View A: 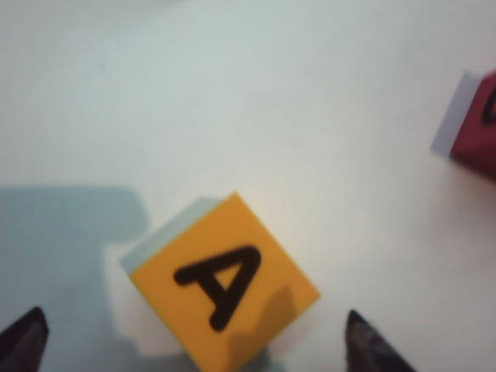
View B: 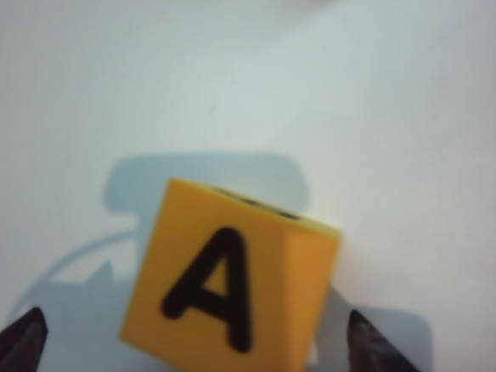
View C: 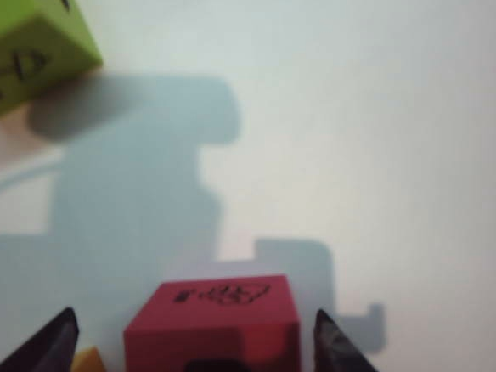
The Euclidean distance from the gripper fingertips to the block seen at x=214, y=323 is 17 millimetres.
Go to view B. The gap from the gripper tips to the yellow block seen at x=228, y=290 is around 12 millimetres.
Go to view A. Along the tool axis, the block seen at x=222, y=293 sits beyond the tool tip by 34 millimetres.
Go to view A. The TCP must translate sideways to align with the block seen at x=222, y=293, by 6 millimetres right.
